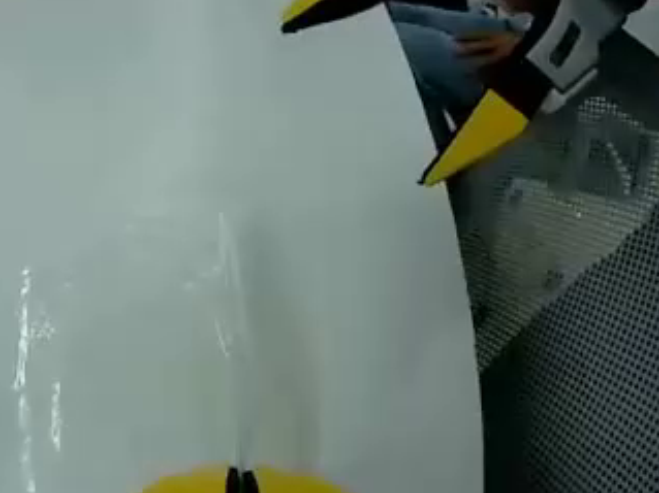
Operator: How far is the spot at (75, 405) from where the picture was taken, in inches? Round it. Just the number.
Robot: 7
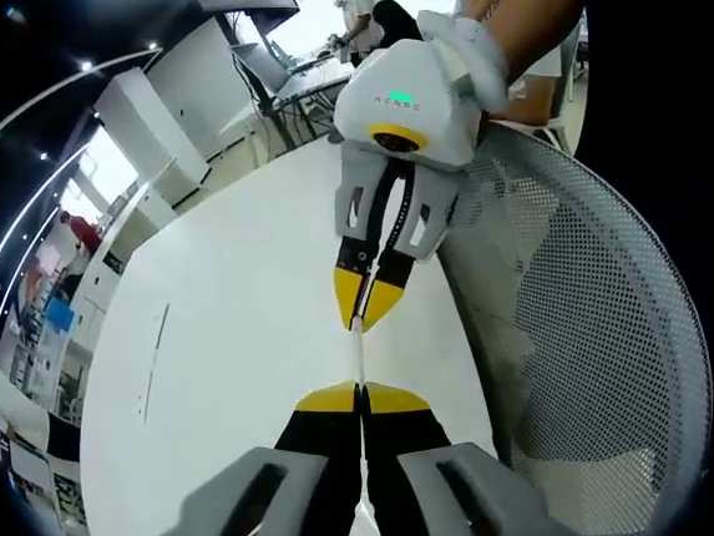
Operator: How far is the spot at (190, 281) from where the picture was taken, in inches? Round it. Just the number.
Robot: 21
